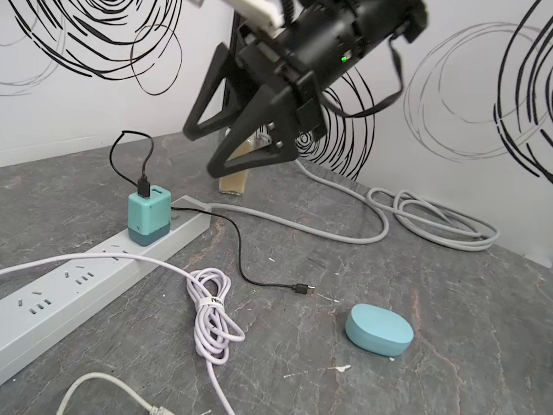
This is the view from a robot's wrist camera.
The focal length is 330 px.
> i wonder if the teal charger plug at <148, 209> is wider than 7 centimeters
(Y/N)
N
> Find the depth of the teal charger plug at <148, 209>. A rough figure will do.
31 centimeters
